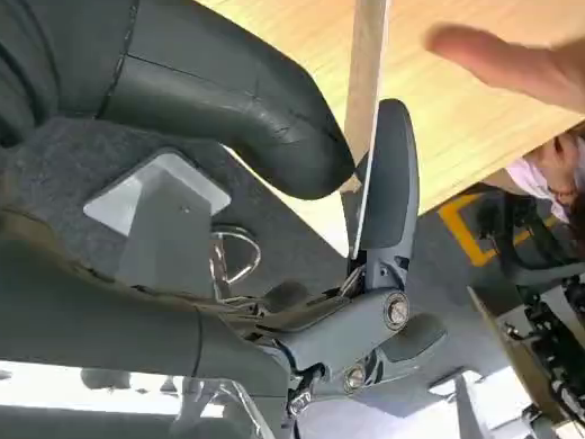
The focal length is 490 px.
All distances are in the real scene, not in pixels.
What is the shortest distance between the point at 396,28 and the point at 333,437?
3.620 metres

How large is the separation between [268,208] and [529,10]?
4.125 feet

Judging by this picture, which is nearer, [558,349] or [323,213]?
[323,213]

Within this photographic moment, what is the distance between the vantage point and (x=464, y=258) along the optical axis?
2186 millimetres

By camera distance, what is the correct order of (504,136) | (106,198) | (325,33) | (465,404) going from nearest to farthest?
(325,33)
(504,136)
(106,198)
(465,404)

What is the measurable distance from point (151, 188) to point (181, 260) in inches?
8.85

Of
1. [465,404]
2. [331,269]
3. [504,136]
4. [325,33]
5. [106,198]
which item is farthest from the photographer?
[465,404]

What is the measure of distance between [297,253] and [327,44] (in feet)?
4.867

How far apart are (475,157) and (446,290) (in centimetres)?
197.1

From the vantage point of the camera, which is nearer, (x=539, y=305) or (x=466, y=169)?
(x=466, y=169)

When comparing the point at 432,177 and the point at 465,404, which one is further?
the point at 465,404

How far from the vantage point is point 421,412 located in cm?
367.9

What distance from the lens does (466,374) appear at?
10.763ft

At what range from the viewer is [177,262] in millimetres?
1251

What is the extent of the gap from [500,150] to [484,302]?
2.155 meters

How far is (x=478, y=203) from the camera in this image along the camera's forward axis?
6.179 ft

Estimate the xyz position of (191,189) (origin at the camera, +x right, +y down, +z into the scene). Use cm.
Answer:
(-28.5, -8.7, 144.1)

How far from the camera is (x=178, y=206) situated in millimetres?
1362

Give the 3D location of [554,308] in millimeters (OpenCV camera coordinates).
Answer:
(996, 343, 1760)

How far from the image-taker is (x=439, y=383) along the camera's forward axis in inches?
130.74

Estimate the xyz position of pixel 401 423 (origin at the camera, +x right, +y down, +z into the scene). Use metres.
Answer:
(0.853, 1.596, 3.756)

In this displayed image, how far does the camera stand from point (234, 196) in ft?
5.045

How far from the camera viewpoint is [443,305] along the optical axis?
2480 millimetres
